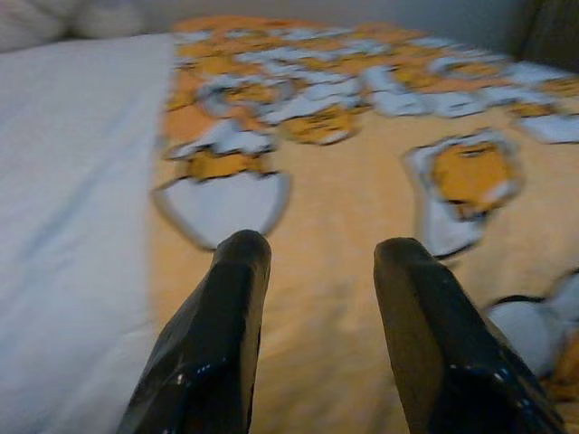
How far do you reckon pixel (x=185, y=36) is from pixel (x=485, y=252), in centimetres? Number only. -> 97.6
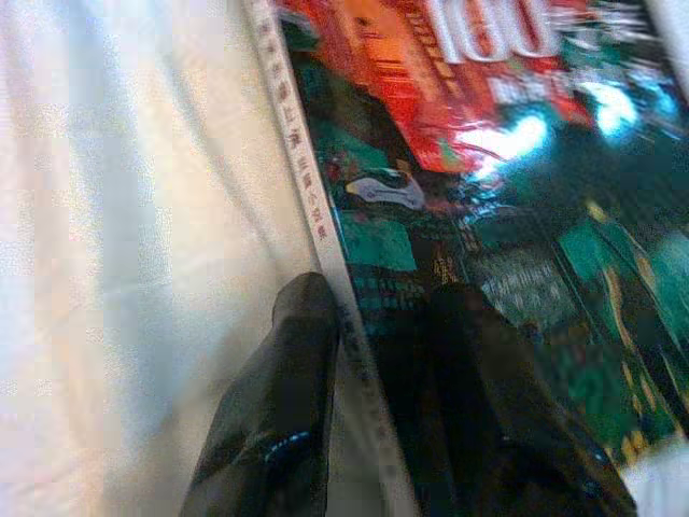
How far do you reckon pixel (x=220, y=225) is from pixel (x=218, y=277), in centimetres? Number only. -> 1.3
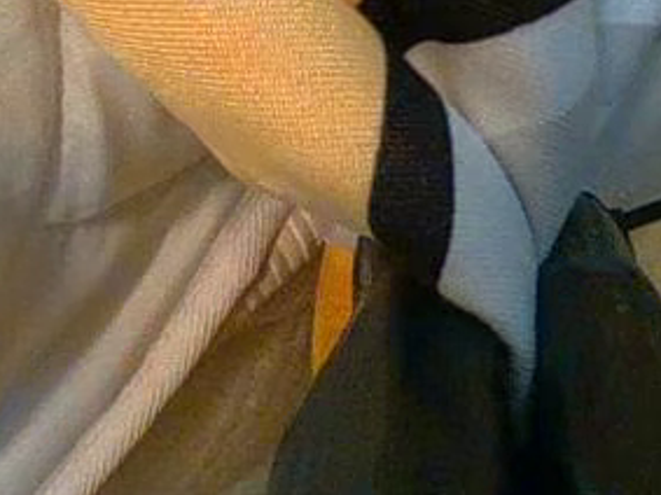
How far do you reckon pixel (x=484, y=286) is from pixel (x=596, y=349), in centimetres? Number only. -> 0.9
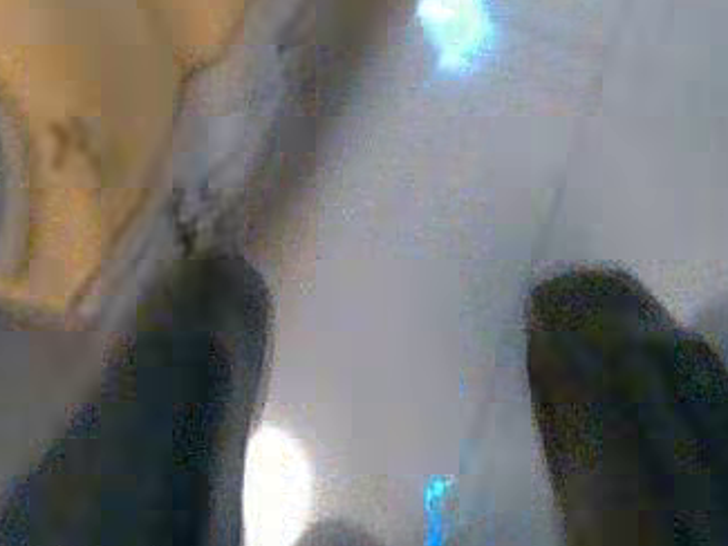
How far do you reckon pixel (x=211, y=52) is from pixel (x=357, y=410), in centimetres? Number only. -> 32.7
